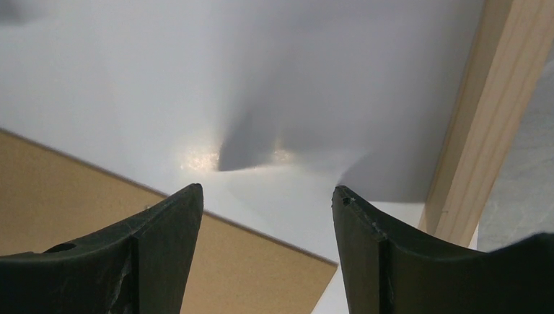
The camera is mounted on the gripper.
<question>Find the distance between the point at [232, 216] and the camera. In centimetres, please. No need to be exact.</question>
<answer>17 centimetres</answer>
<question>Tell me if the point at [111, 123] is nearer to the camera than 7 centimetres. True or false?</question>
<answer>false</answer>
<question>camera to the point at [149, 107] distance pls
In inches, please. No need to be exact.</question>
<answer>6 inches</answer>
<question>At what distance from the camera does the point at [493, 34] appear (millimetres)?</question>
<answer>98 millimetres</answer>
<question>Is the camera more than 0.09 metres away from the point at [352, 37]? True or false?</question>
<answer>true</answer>
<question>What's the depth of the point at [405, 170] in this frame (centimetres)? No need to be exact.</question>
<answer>14 centimetres</answer>
